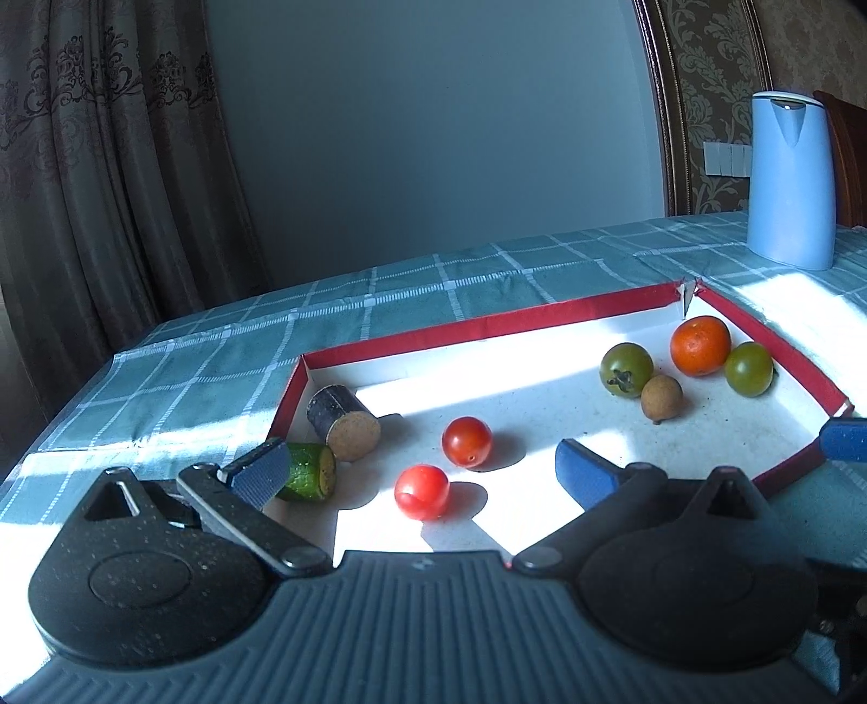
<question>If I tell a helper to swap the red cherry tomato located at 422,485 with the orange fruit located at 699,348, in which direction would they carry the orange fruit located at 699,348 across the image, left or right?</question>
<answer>Left</answer>
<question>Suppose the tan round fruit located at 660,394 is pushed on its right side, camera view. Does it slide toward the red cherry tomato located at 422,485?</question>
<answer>Yes</answer>
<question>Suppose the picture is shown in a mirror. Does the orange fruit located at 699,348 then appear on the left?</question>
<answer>Yes</answer>
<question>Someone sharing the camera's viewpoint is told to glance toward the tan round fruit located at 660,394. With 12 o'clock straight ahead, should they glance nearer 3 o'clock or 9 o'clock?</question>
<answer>3 o'clock</answer>
